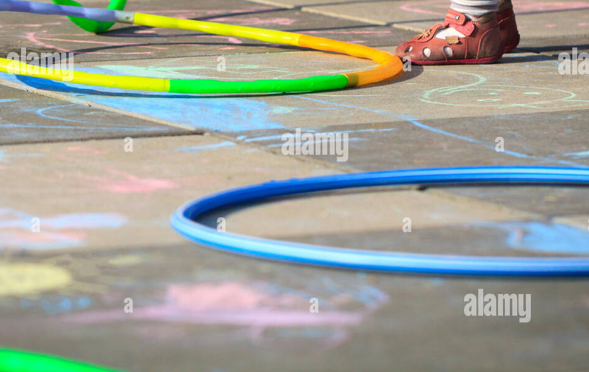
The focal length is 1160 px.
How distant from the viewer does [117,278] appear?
247 centimetres

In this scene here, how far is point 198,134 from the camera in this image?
3.79 meters

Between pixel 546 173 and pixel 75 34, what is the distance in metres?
3.27

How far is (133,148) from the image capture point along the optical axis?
356 cm

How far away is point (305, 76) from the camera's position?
481 cm

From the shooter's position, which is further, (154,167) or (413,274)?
(154,167)

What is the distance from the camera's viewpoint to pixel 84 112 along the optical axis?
409 cm

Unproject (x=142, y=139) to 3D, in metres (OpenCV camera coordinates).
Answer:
(-0.48, -0.15, 3.69)

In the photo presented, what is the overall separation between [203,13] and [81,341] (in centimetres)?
453

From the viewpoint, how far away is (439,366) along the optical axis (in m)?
2.06

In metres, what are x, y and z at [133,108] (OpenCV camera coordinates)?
(-0.58, -0.28, 4.16)

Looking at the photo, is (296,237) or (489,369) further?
(296,237)

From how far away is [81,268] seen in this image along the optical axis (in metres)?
2.54

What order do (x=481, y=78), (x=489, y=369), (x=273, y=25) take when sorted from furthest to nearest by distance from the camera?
(x=273, y=25)
(x=481, y=78)
(x=489, y=369)

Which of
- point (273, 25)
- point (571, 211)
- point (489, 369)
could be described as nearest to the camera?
point (489, 369)

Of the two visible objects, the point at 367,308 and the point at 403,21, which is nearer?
the point at 367,308

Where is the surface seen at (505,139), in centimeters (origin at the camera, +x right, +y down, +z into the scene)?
(68, -15, 376)

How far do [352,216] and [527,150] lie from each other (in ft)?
3.05

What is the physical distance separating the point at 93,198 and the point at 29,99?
1391 mm

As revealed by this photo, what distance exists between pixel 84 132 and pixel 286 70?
4.49 feet

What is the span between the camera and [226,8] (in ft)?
22.0

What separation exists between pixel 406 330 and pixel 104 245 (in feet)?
2.65

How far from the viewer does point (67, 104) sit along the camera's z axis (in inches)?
166
